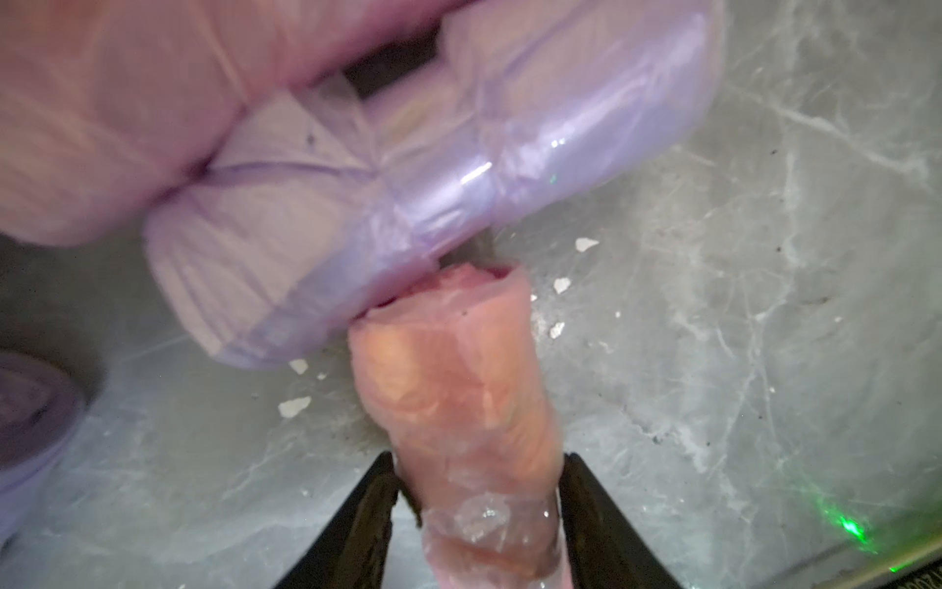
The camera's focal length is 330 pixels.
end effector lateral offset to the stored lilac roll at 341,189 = Left by 22 mm
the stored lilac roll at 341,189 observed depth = 54 mm
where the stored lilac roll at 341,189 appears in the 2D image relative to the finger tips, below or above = Above
